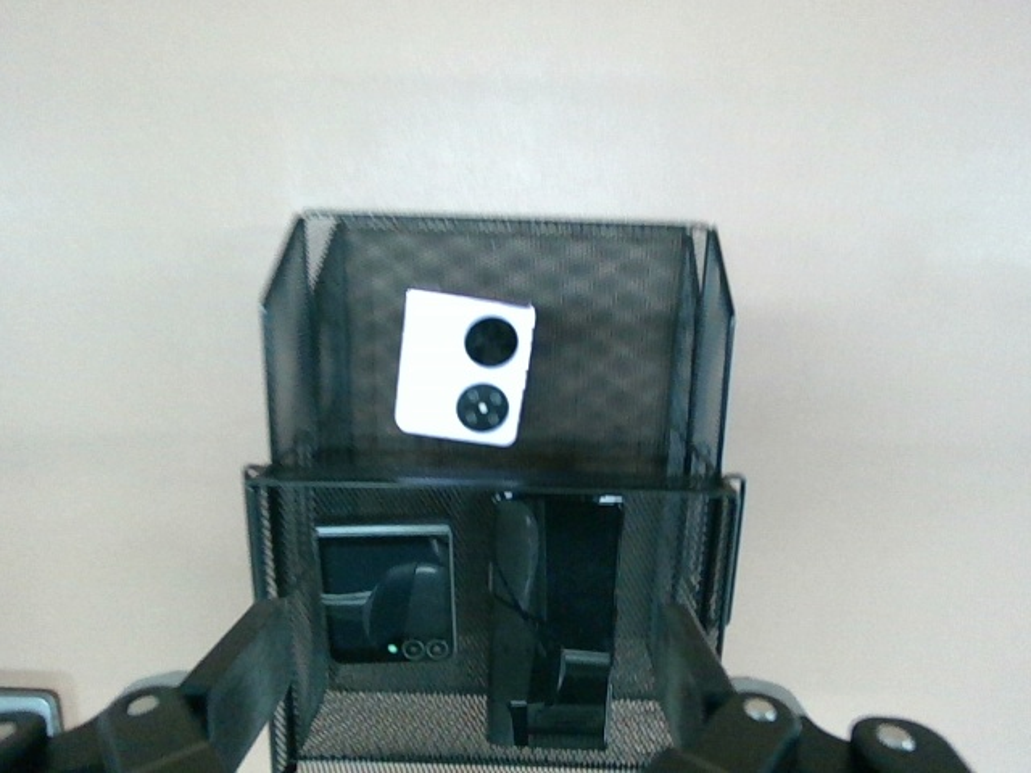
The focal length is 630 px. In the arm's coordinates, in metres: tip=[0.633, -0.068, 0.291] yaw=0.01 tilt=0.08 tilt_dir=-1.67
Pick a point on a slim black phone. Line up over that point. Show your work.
Slim black phone: pixel (559, 619)
Going straight down, the gripper lands at: (501, 419)
Gap right in the picture ≈ 0.033 m
Gap up in the picture ≈ -0.107 m
Picture right, in the arm's axes = (cos(yaw), sin(yaw)) = (cos(0.01), sin(0.01)) = (1.000, 0.010)
Picture up, in the arm's axes = (-sin(yaw), cos(yaw)) = (-0.010, 1.000)
Move = gap right × picture right + gap up × picture up = 0.033 × (1.000, 0.010) + (-0.107) × (-0.010, 1.000) = (0.034, -0.107) m
Target = tip + move = (0.633, -0.068) + (0.034, -0.107) = (0.667, -0.175) m
Length of the move = √(0.034² + (-0.107)²) = 0.112 m
Lined up before the move (within 0.02 m)? 0.112 ≥ 0.02, so no
